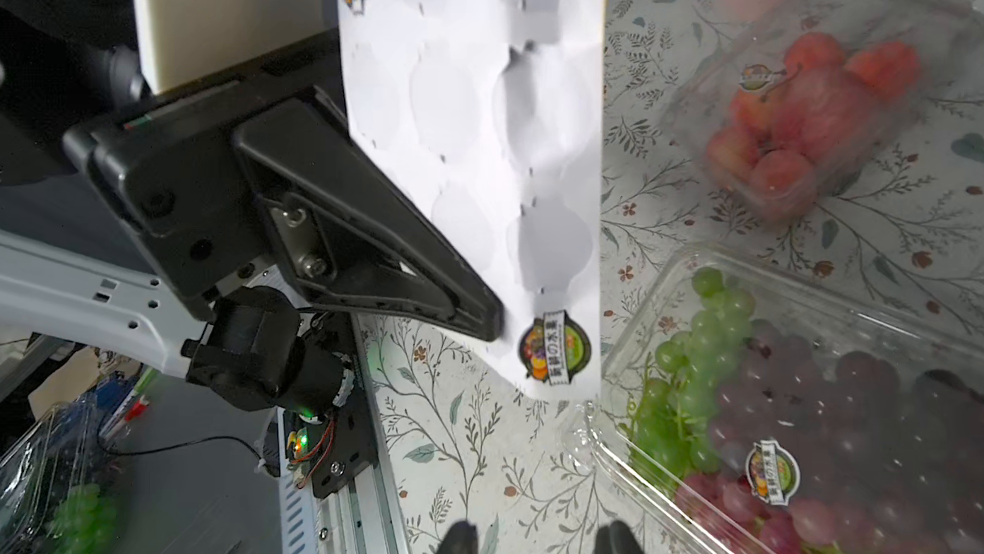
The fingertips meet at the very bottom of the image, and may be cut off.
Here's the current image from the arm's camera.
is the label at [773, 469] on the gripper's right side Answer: Yes.
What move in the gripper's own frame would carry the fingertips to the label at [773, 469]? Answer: Right 0.097 m, down 0.071 m, forward 0.085 m.
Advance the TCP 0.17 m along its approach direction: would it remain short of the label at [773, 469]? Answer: No.
